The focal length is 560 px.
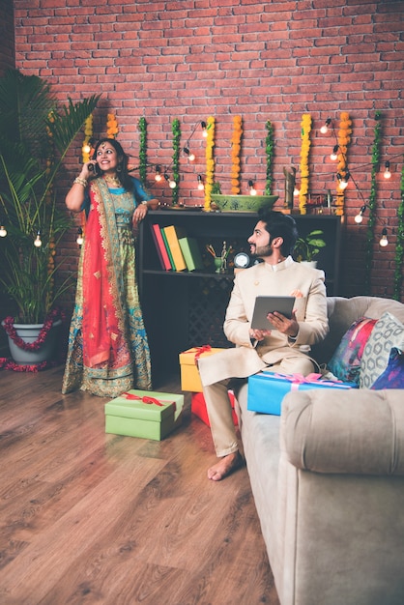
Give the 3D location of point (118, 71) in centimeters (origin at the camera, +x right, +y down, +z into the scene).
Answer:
(-69, -190, 461)

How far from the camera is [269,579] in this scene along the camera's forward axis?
183cm

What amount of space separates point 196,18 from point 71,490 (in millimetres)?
3681

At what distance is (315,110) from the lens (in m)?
4.29

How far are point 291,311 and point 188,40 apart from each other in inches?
116

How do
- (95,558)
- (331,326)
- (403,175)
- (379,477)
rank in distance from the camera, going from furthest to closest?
(403,175) > (331,326) > (95,558) > (379,477)

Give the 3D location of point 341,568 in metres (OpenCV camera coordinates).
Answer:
(0.36, 0.69, 1.46)

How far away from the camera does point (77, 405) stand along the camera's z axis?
11.9 feet

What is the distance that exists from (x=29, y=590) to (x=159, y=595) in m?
0.41

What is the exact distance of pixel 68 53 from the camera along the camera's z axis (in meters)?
4.70

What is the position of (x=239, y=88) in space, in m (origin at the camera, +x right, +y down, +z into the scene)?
(0.29, -1.68, 4.41)

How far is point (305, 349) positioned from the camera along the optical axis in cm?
269

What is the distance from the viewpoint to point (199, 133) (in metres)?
4.53

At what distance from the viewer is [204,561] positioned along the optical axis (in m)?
1.93

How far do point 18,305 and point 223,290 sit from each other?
1786 mm

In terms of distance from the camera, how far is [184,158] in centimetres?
457

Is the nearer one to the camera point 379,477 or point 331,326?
point 379,477

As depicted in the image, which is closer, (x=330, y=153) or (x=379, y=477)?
(x=379, y=477)

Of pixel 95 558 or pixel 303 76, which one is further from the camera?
pixel 303 76

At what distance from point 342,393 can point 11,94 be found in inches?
157

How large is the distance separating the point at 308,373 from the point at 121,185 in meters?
2.11

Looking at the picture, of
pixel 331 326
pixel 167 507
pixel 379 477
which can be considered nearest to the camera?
pixel 379 477

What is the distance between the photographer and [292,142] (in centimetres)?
436
